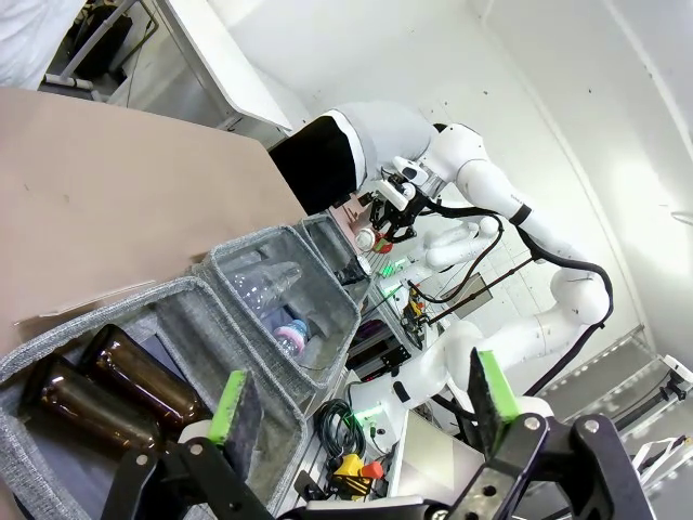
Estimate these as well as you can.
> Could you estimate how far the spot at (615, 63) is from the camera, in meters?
1.57 meters, roughly.
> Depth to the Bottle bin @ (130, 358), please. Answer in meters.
It's 0.30 meters away.
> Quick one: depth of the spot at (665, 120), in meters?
That's 1.47 meters.
